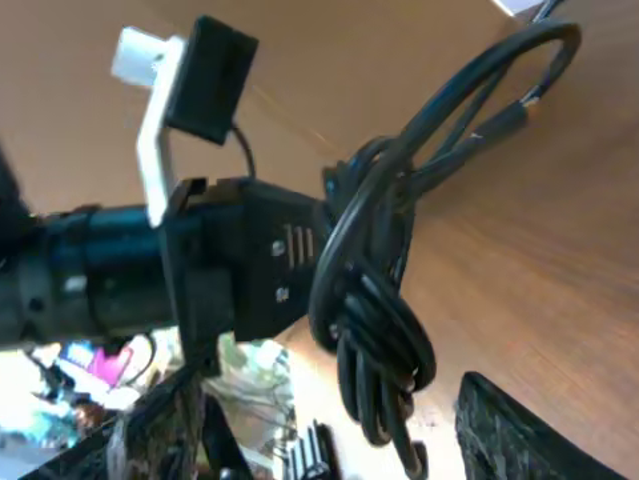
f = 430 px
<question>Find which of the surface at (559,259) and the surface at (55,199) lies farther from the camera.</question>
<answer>The surface at (55,199).</answer>
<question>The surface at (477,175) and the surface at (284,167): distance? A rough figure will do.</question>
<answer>Approximately 38 cm.</answer>
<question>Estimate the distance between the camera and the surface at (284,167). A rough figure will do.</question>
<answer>Approximately 84 cm.</answer>
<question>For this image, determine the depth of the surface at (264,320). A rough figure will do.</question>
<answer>Approximately 19 cm.</answer>
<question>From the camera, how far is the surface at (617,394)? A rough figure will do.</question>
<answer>Approximately 28 cm.</answer>
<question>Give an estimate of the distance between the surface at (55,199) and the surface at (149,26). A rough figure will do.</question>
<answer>Approximately 36 cm.</answer>
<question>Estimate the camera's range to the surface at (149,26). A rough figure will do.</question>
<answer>Approximately 76 cm.</answer>
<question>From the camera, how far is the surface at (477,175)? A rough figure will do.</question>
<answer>Approximately 60 cm.</answer>
